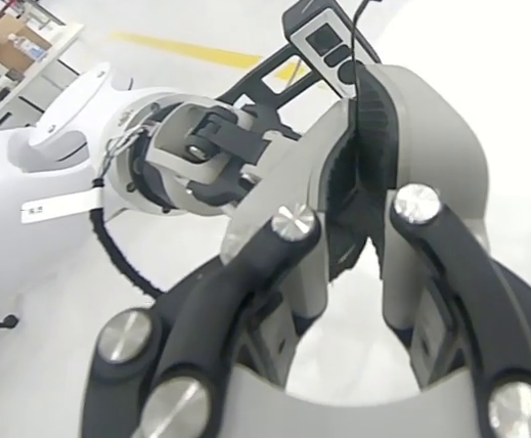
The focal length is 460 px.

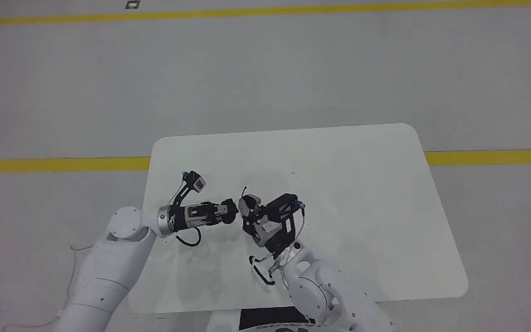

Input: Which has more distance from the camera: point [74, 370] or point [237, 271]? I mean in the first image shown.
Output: Point [74, 370]
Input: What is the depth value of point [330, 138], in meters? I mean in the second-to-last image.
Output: 0.107 m
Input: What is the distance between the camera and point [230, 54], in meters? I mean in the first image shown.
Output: 2.588 m
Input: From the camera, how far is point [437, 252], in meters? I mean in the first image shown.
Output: 0.079 m
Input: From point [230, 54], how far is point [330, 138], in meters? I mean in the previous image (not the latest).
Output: 2.660 m
